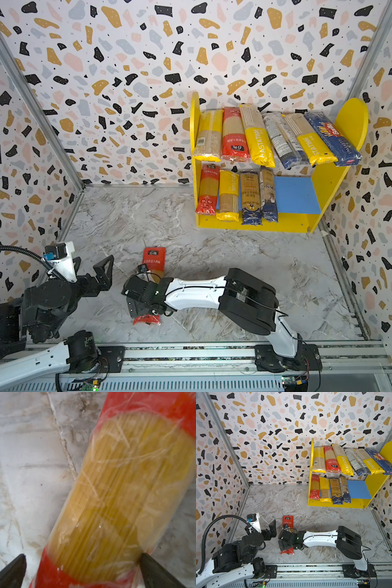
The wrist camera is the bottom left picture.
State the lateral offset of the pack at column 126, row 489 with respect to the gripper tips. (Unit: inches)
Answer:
right 1
